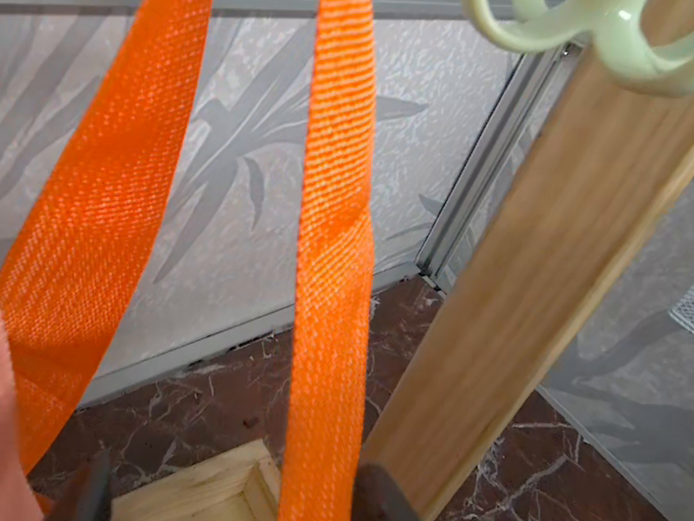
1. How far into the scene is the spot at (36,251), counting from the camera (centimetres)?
Estimated at 12.1 cm.
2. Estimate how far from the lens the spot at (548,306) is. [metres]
Maybe 0.245 m.
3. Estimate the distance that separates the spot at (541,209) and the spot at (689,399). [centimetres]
Just about 60.5 cm.
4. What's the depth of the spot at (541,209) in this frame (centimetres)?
I'd estimate 23.6 cm.
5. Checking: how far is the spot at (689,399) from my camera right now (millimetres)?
Around 740 mm.
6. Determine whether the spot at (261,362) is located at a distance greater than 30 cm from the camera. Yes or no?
Yes.
